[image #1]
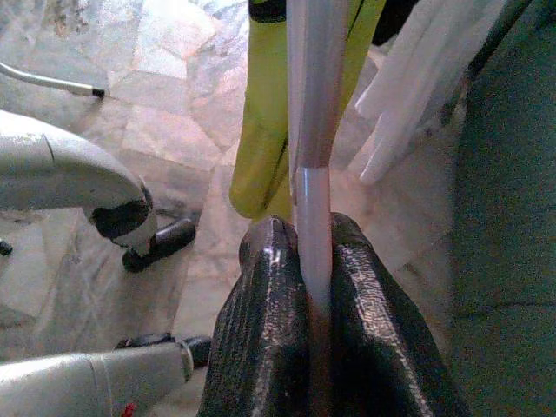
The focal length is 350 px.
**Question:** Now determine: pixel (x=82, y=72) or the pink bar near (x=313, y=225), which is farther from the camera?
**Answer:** pixel (x=82, y=72)

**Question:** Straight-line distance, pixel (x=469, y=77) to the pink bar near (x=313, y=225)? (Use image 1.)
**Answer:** approximately 119.9 centimeters

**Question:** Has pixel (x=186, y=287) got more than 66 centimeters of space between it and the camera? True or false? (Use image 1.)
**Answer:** true

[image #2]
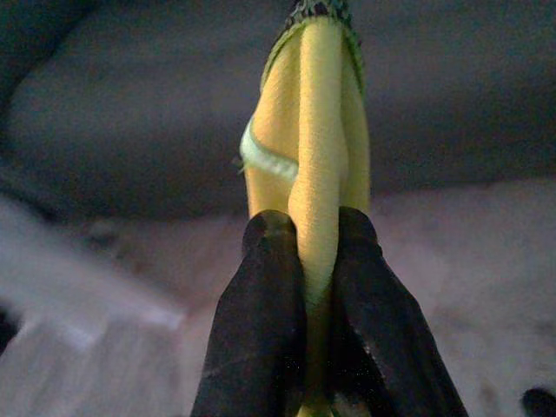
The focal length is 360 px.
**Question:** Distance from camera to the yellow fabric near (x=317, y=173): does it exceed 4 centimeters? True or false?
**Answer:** true

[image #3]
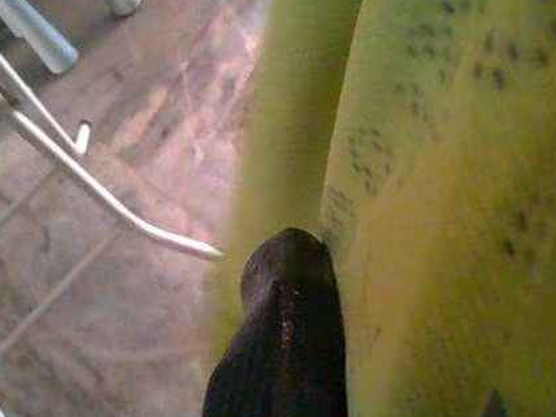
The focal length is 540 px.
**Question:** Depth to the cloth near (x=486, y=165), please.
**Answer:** approximately 6.0 centimeters

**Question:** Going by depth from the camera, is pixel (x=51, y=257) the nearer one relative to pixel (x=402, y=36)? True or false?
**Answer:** false

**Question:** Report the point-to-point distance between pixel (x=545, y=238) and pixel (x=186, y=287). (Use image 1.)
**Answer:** approximately 70.3 centimeters

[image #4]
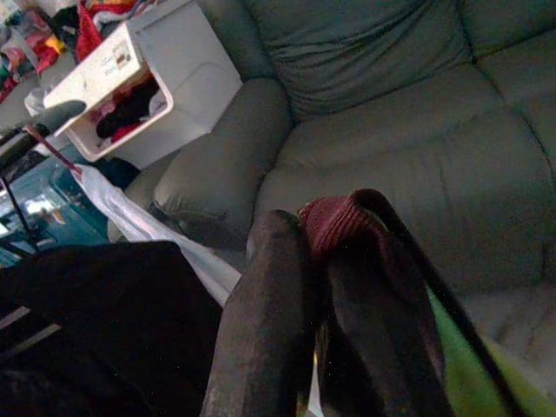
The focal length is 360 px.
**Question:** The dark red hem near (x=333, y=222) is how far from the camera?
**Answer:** approximately 6.8 centimeters

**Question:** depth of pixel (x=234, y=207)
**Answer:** approximately 73.8 centimeters

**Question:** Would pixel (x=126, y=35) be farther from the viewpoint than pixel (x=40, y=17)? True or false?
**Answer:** false

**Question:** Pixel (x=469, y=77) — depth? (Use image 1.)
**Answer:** approximately 104.6 centimeters

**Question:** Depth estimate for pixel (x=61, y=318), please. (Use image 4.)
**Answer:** approximately 34.5 centimeters

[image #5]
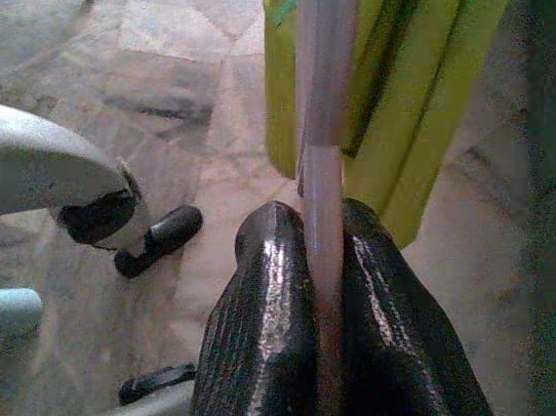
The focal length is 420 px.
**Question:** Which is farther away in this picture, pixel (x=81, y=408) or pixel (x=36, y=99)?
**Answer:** pixel (x=36, y=99)

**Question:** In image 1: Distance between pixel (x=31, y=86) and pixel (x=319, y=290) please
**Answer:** approximately 123.5 centimeters

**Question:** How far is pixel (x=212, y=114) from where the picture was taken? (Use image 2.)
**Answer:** approximately 57.5 centimeters

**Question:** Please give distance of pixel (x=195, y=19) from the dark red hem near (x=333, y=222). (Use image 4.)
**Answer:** approximately 102.4 centimeters

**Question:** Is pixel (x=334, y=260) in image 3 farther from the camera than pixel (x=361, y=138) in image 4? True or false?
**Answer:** false

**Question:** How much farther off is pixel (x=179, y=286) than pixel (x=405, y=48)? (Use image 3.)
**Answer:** approximately 86.1 centimeters

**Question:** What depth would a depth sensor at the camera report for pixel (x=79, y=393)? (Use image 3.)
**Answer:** approximately 87.6 centimeters

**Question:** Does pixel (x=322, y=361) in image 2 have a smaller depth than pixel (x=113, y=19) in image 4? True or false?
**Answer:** true

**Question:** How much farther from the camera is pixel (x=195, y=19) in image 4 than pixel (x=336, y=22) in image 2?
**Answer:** 84.1 centimeters

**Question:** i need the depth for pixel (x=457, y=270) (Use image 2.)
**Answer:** approximately 80.6 centimeters

